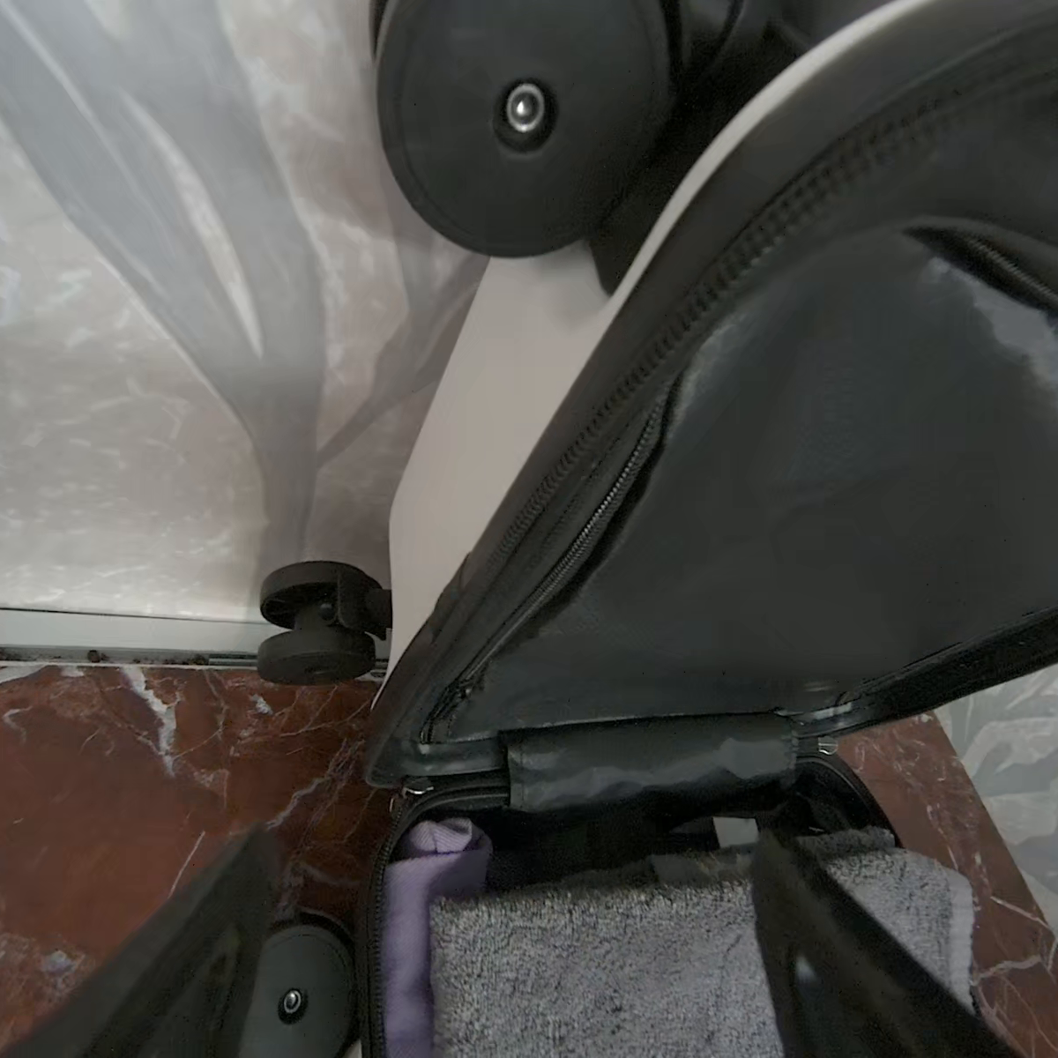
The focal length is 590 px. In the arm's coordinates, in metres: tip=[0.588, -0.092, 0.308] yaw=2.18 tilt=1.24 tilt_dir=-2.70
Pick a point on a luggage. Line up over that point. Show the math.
Luggage: at (916, 402)
Going straight down, the gripper lands at: (243, 1027)
Gap right in the image ≈ 0.098 m
Gap up in the image ≈ 0.104 m
Image right, in the arm's axes = (cos(yaw), sin(yaw)) = (cos(2.18), sin(2.18)) = (-0.572, 0.820)
Image up, in the arm's axes = (-sin(yaw), cos(yaw)) = (-0.820, -0.572)
Move = gap right × image right + gap up × image up = 0.098 × (-0.572, 0.820) + 0.104 × (-0.820, -0.572) = (-0.141, 0.021) m
Goal = tip + move = (0.588, -0.092) + (-0.141, 0.021) = (0.447, -0.071) m
Length of the move = √((-0.141)² + 0.021²) = 0.143 m
Lined up before the move (within 0.02 m)? 0.143 ≥ 0.02, so no
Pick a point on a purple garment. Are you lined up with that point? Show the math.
Purple garment: at (440, 861)
Going straight down, the gripper lands at: (243, 1027)
Gap right in the image ≈ 0.055 m
Gap up in the image ≈ 0.048 m
Image right, in the arm's axes = (cos(yaw), sin(yaw)) = (cos(2.18), sin(2.18)) = (-0.572, 0.820)
Image up, in the arm's axes = (-sin(yaw), cos(yaw)) = (-0.820, -0.572)
Move = gap right × image right + gap up × image up = 0.055 × (-0.572, 0.820) + 0.048 × (-0.820, -0.572) = (-0.071, 0.018) m
Goal = tip + move = (0.588, -0.092) + (-0.071, 0.018) = (0.517, -0.074) m
Length of the move = √((-0.071)² + 0.018²) = 0.073 m
Lined up (within 0.02 m)? 0.073 ≥ 0.02, so no
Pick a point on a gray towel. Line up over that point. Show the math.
Gray towel: at (629, 967)
Going straight down, the gripper lands at: (243, 1027)
Gap right in the image ≈ 0.143 m
Gap up in the image ≈ 0.014 m
Image right, in the arm's axes = (cos(yaw), sin(yaw)) = (cos(2.18), sin(2.18)) = (-0.572, 0.820)
Image up, in the arm's axes = (-sin(yaw), cos(yaw)) = (-0.820, -0.572)
Move = gap right × image right + gap up × image up = 0.143 × (-0.572, 0.820) + 0.014 × (-0.820, -0.572) = (-0.093, 0.109) m
Goal = tip + move = (0.588, -0.092) + (-0.093, 0.109) = (0.495, 0.017) m
Length of the move = √((-0.093)² + 0.109²) = 0.143 m
Lined up before the move (within 0.02 m)? 0.143 ≥ 0.02, so no
